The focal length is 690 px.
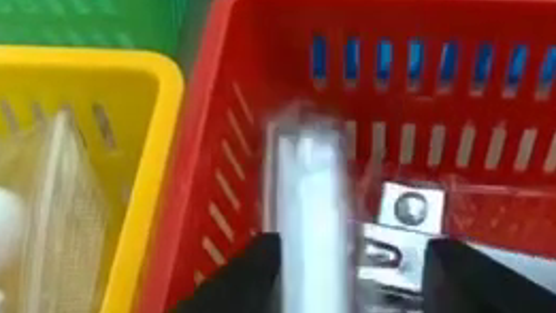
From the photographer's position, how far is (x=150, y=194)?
11.8 centimetres

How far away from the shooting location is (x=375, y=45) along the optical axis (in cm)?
14.3

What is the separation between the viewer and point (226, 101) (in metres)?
0.134

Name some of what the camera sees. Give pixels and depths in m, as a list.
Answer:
- foil tube (307, 267): 0.132 m

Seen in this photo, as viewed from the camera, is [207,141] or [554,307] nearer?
[554,307]

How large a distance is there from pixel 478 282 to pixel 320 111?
7.5cm

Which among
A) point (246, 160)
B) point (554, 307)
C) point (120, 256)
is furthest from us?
point (246, 160)

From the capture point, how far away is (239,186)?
139mm

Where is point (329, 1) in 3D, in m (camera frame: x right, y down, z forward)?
(0.010, -0.030, 0.135)

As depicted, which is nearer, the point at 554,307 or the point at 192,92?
the point at 554,307

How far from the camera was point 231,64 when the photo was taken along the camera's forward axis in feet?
0.444

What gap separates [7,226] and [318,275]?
0.192 feet

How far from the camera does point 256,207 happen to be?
0.476 ft

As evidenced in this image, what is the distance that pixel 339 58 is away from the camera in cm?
14.6

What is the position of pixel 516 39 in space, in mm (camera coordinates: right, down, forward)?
(47, -23, 137)

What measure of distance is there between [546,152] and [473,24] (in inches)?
1.70

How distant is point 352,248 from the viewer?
13.7 cm

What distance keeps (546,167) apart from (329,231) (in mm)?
64
